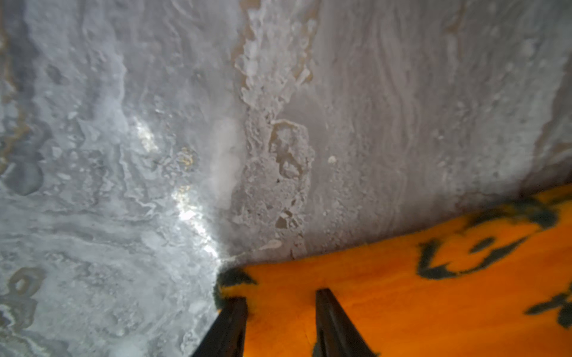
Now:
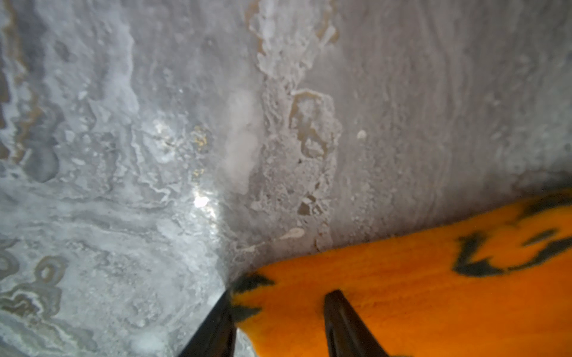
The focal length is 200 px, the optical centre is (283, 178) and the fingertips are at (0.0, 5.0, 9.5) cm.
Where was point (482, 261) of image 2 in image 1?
[440, 267]
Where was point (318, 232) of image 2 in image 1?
[294, 243]
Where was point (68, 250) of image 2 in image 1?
[46, 262]
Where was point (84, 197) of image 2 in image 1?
[68, 210]
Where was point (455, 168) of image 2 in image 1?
[410, 189]
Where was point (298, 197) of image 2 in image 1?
[276, 212]
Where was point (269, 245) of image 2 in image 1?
[249, 255]
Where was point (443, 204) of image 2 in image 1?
[400, 219]
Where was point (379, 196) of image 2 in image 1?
[347, 212]
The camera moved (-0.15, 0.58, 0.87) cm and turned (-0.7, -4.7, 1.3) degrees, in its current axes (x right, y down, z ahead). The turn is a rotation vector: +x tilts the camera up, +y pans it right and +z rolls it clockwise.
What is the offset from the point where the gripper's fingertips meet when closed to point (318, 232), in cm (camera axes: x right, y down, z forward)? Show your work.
Match in image 1: (294, 243)
Lens distortion: small
Corrected for the turn = (294, 243) rotated by (0.7, 4.7, -1.3) degrees = (312, 240)
Parallax in y = 240 − 232 = 8 px, too small to triangulate
Estimated depth ≈ 8.5 cm
Right of the camera = (x − centre x) × depth ÷ focal length = (318 − 283) × 8.5 ÷ 200 = 1.5 cm
Down from the camera = (y − centre y) × depth ÷ focal length = (232 − 178) × 8.5 ÷ 200 = 2.3 cm
From the fingertips = (right, down, depth) − fingertips = (1.5, 2.3, 8.5) − (0.0, 5.0, 9.5) = (1.5, -2.7, -1.0) cm
Between the fingers? no
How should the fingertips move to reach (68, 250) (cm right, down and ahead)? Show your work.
Match in image 1: (46, 262)
Lens distortion: small
Corrected for the turn = (46, 262) rotated by (0.7, 4.7, -1.3) degrees = (85, 257)
Parallax in x = 85 − 68 = 17 px
Pixels from centre = 85 − 283 = -198 px
Depth = (focal length × move right − pixels from centre × move ahead) ÷ parallax = (200 × (-0.15) − (-198) × 0.87) ÷ 17 = (-30 − (-172.26)) ÷ 17 = 142.26 ÷ 17 = 8.4 cm
Right of the camera ≈ -9.1 cm
Down from the camera ≈ 2.8 cm
From the fingertips = (right, down, depth) − fingertips = (-9.1, 2.8, 8.4) − (0.0, 5.0, 9.5) = (-9.1, -2.2, -1.1) cm
Between the fingers? no
